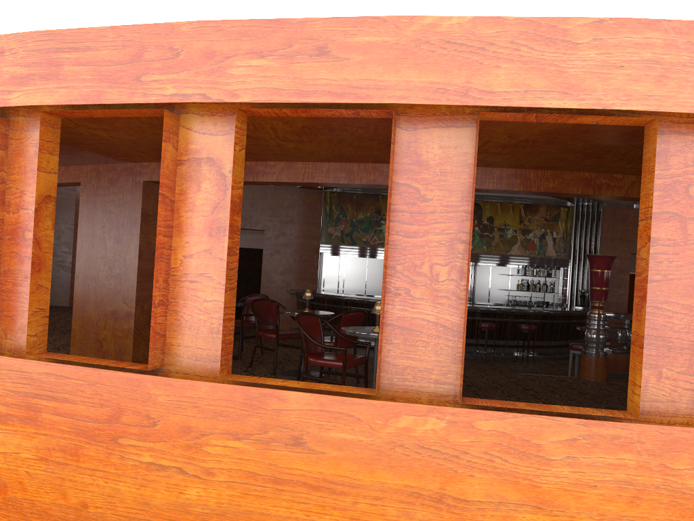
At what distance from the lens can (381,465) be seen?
9.70ft

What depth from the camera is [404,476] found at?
2.94 metres

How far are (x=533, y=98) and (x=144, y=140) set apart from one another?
3.62 metres

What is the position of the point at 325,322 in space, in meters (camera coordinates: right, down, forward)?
(-0.20, 0.51, 5.70)

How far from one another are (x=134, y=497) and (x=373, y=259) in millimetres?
12259

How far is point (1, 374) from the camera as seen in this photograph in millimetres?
3516

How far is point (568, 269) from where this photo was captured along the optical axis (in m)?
15.0

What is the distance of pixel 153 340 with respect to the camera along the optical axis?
10.9 feet

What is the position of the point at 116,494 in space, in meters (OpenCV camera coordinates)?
(-1.25, 1.23, 3.27)

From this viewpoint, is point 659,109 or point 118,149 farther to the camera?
point 118,149

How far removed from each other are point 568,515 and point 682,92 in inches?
80.9

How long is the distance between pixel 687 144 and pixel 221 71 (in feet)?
7.88

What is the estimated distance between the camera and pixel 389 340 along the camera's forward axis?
3175mm

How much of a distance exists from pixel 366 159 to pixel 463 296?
2.70 m

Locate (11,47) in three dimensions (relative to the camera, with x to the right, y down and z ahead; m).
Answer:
(-1.98, -1.30, 3.55)

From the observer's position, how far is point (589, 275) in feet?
25.7

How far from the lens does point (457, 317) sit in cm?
312

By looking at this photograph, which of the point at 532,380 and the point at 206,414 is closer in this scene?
the point at 206,414

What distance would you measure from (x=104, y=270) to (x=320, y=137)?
344 centimetres

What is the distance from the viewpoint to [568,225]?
1502 centimetres

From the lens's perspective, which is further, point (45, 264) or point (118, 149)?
point (118, 149)

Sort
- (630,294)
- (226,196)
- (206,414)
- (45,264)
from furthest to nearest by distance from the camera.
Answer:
(630,294)
(45,264)
(226,196)
(206,414)

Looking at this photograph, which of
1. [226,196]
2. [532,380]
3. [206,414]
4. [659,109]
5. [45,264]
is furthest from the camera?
[532,380]
